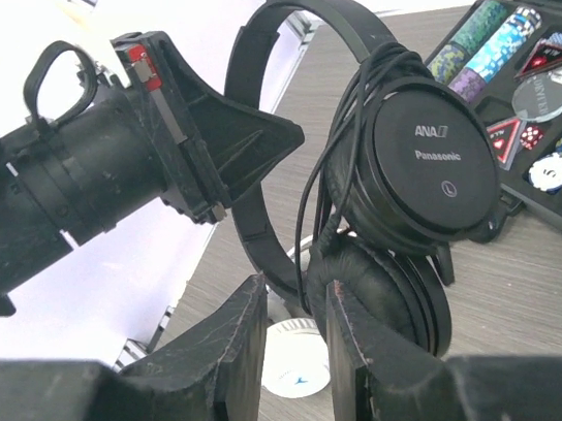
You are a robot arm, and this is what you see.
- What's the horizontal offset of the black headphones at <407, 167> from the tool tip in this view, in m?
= right: 0.041
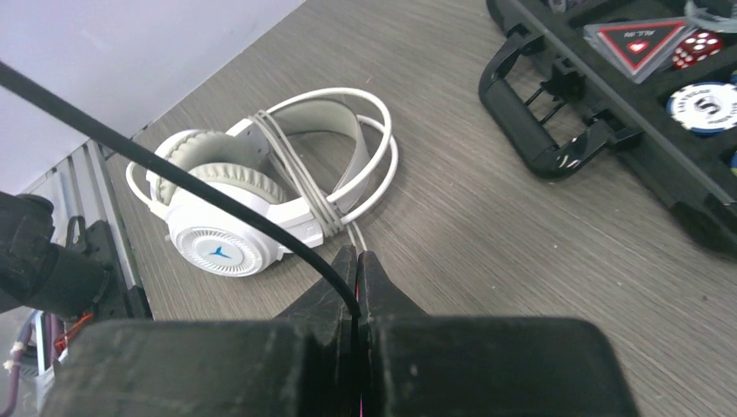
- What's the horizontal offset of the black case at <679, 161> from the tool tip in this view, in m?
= right: 0.189
